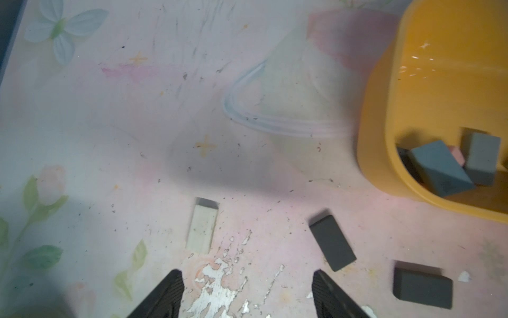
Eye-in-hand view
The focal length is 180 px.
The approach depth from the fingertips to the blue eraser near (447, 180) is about 2.6 in.
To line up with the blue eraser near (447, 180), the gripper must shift right.
